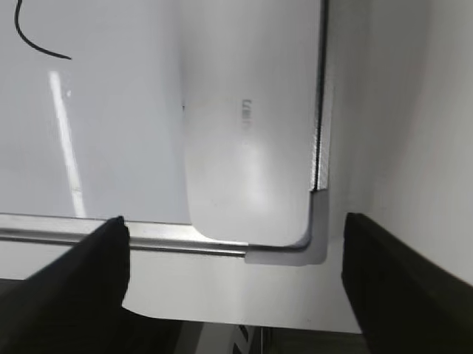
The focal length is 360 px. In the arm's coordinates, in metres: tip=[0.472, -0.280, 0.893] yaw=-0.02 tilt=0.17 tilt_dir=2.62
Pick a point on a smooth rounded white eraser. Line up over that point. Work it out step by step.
Smooth rounded white eraser: at (247, 125)
Going straight down, the gripper lands at: (250, 174)
Offset right in the image ~ -0.001 m
Offset up in the image ~ 0.025 m
Image right, in the arm's axes = (cos(yaw), sin(yaw)) = (cos(-0.02), sin(-0.02)) = (1.000, -0.020)
Image up, in the arm's axes = (-sin(yaw), cos(yaw)) = (0.020, 1.000)
Move = offset right * image right + offset up * image up = -0.001 * (1.000, -0.020) + 0.025 * (0.020, 1.000) = (-0.001, 0.025) m
Target = tip + move = (0.472, -0.280) + (-0.001, 0.025) = (0.471, -0.255) m
Length of the move = sqrt((-0.001)**2 + 0.025**2) = 0.025 m
Lined up already (within 0.02 m)? 0.025 >= 0.02, so no
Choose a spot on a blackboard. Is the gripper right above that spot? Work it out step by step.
Blackboard: at (96, 133)
Going straight down, the gripper lands at: (250, 174)
Offset right in the image ~ -0.094 m
Offset up in the image ~ 0.008 m
Image right, in the arm's axes = (cos(yaw), sin(yaw)) = (cos(-0.02), sin(-0.02)) = (1.000, -0.020)
Image up, in the arm's axes = (-sin(yaw), cos(yaw)) = (0.020, 1.000)
Move = offset right * image right + offset up * image up = -0.094 * (1.000, -0.020) + 0.008 * (0.020, 1.000) = (-0.094, 0.010) m
Target = tip + move = (0.472, -0.280) + (-0.094, 0.010) = (0.378, -0.270) m
Length of the move = sqrt((-0.094)**2 + 0.010**2) = 0.095 m
Lined up (within 0.02 m)? 0.095 >= 0.02, so no
